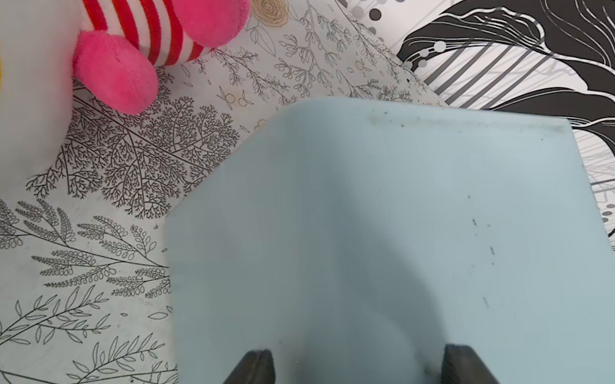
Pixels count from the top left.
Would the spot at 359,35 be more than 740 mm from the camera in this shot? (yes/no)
No
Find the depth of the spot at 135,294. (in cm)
22.0 cm
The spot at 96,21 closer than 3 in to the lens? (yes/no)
No
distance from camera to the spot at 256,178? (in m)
0.120 m
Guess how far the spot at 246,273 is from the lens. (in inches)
5.2 in
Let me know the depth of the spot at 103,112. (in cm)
23.0 cm
